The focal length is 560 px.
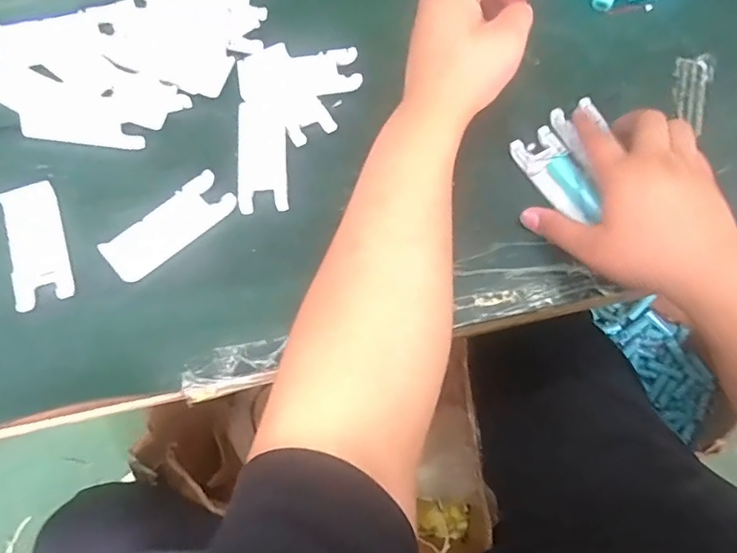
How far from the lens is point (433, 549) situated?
650mm

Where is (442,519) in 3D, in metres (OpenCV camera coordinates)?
(0.108, 0.356, 0.813)

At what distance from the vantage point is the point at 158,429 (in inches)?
23.40

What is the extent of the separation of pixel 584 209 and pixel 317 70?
259 millimetres

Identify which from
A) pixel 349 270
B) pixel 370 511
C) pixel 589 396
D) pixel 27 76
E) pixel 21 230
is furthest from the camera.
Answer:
pixel 589 396

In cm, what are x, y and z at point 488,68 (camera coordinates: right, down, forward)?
(8.6, -14.9, 40.0)

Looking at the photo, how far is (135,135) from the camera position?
0.477m

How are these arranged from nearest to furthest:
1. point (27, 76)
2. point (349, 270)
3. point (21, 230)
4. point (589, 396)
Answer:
point (349, 270) < point (21, 230) < point (27, 76) < point (589, 396)

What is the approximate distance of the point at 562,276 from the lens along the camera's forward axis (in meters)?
0.438

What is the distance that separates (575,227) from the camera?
41.6cm

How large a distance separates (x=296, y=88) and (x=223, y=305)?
0.665 feet

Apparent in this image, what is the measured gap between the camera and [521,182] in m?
0.465

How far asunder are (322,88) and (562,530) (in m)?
0.456

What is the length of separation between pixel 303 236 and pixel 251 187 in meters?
0.058

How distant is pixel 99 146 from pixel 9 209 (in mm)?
86

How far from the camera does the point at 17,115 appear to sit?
1.578 feet

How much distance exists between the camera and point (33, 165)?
0.461 m

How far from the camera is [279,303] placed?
43.6cm

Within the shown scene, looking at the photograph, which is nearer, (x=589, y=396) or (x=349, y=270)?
(x=349, y=270)

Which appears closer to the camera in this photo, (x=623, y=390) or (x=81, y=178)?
(x=81, y=178)

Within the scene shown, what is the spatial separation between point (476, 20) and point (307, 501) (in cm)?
33.7

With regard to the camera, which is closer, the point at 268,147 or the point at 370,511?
the point at 370,511

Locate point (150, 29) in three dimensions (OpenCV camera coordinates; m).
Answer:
(-0.197, -0.224, 0.504)
